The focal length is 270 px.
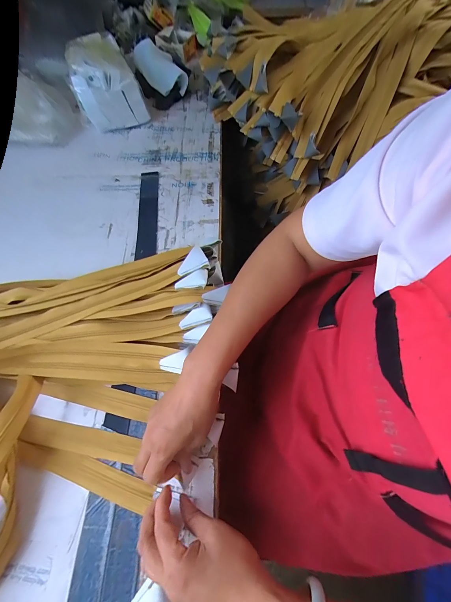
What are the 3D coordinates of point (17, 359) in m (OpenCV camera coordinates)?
(-0.292, 0.082, 0.378)

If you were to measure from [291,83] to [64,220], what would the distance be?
1.784 feet

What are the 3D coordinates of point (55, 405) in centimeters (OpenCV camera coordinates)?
(-25.2, 15.5, 39.9)

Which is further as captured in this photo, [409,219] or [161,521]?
[161,521]

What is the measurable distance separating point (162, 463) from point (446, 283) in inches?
12.36

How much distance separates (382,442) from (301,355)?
0.142 metres

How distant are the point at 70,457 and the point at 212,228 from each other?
42.3 cm

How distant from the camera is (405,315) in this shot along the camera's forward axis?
23.1 centimetres

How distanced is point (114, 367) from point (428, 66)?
857 millimetres

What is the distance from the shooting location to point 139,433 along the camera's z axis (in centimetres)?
37.8

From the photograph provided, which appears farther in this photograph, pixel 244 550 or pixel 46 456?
pixel 46 456

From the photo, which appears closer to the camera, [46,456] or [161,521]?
[161,521]

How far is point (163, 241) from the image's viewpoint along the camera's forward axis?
19.99 inches

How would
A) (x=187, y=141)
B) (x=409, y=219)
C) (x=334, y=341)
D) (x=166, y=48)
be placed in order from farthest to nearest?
(x=166, y=48)
(x=187, y=141)
(x=334, y=341)
(x=409, y=219)

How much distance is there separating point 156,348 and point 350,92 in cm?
65.2

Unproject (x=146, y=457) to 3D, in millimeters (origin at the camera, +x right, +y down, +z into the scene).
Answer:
(-90, 176, 304)

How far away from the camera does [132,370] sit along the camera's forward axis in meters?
0.387

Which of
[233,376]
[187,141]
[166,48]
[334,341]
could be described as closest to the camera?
[334,341]

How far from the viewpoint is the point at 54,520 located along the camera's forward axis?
0.340 m

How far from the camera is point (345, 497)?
1.150 feet

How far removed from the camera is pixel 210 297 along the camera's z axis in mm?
393

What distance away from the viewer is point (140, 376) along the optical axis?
15.07 inches

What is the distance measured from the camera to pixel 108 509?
1.122 ft
